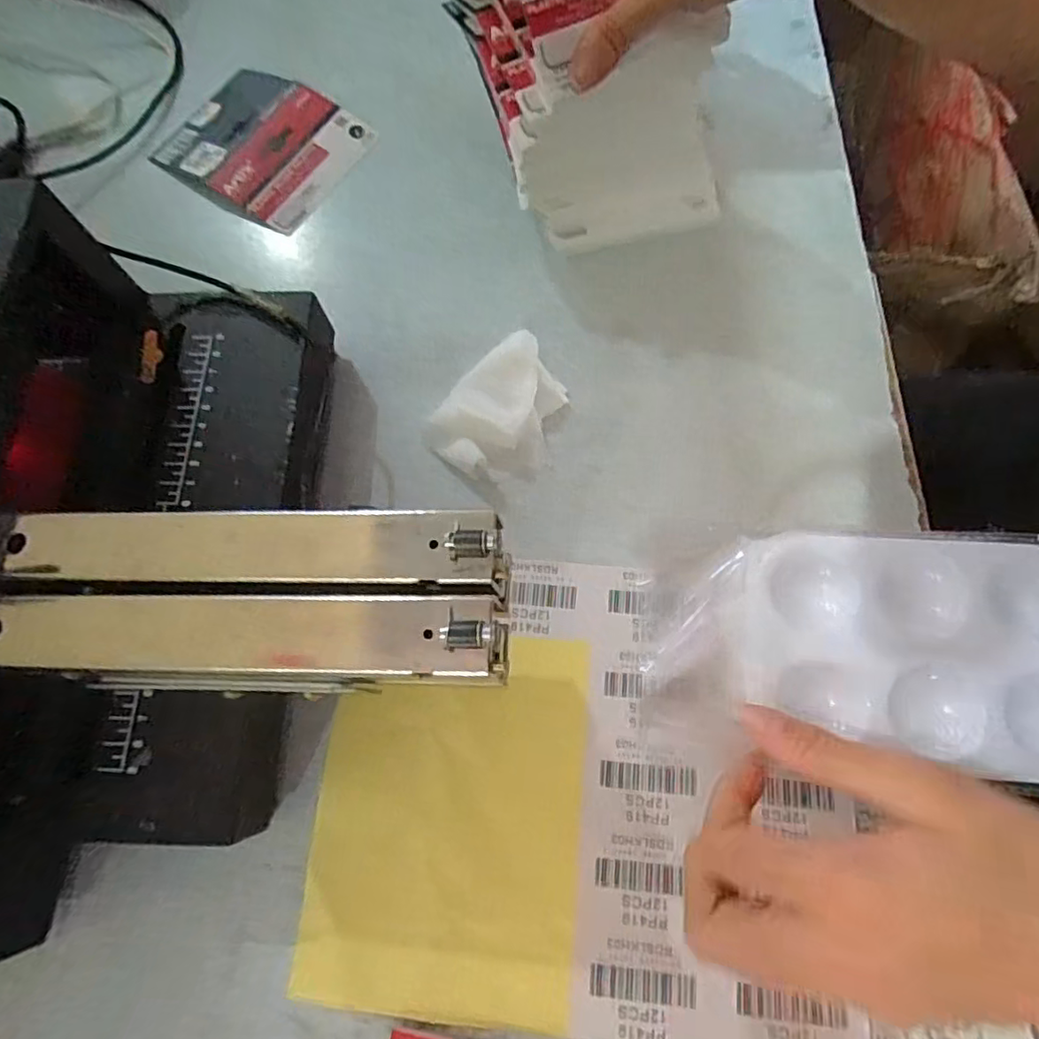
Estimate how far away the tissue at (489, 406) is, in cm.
33.0
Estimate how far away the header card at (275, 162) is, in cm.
41.2
